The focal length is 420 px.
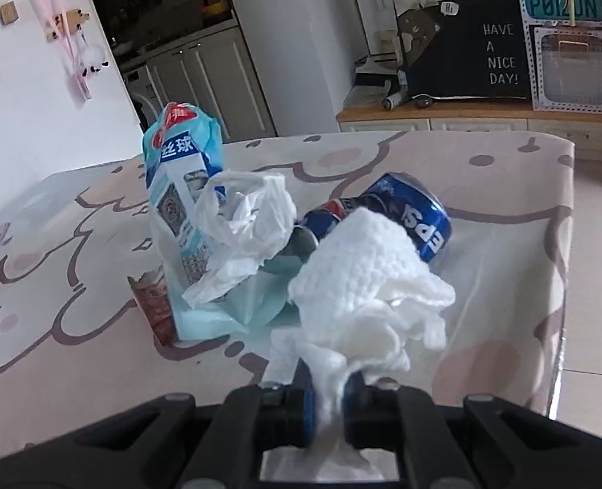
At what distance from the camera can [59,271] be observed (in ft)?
1.587

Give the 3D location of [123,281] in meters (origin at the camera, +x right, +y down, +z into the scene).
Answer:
(-0.179, 0.036, 0.404)

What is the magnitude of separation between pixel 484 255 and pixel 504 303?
51 millimetres

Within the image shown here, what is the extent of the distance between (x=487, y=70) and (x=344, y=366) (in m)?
1.976

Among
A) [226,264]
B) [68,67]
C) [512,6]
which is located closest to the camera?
[226,264]

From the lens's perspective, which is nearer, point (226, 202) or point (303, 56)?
point (226, 202)

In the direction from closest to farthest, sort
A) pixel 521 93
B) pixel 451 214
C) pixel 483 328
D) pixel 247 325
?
pixel 483 328
pixel 247 325
pixel 451 214
pixel 521 93

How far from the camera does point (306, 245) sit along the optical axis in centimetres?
26.1

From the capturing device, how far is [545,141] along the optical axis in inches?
14.59

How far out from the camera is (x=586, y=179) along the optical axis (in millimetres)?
1510

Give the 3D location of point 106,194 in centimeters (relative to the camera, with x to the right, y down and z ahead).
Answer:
(-32.5, -8.6, 66.0)

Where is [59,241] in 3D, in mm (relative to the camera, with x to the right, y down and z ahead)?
(-362, -8, 565)

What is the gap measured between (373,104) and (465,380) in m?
2.144

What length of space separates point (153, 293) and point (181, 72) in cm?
270.4

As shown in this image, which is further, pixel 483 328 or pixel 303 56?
pixel 303 56

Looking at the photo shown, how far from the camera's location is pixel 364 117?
6.958 feet

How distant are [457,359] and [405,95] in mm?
2069

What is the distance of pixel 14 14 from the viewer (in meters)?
0.913

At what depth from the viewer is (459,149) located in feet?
1.343

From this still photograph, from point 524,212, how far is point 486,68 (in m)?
1.747

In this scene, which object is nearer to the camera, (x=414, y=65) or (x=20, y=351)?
(x=20, y=351)

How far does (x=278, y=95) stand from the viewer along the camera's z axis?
7.705 ft

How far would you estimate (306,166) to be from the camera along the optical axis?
0.477 m
